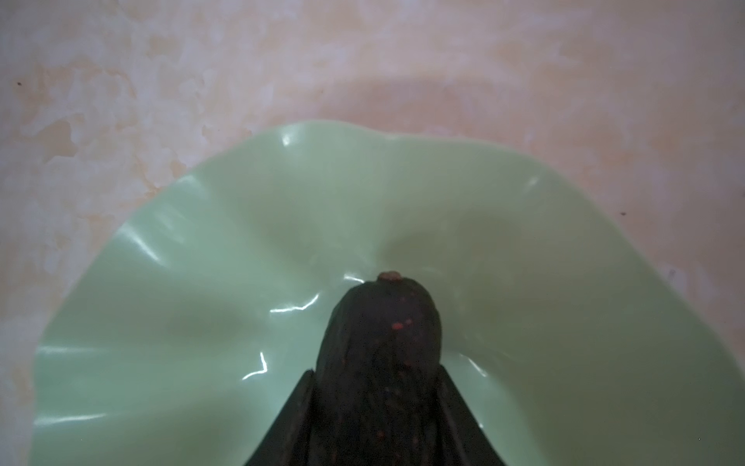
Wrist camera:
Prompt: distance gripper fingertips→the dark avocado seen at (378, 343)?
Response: Looks like 2.8 centimeters.

